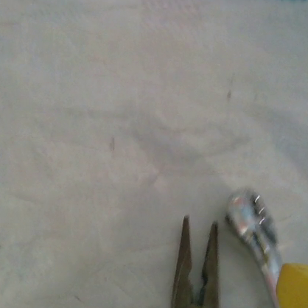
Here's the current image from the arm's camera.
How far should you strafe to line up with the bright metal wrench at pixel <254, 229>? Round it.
3 inches to the right
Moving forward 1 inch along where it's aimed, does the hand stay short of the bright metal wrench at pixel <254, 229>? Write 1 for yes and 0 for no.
1
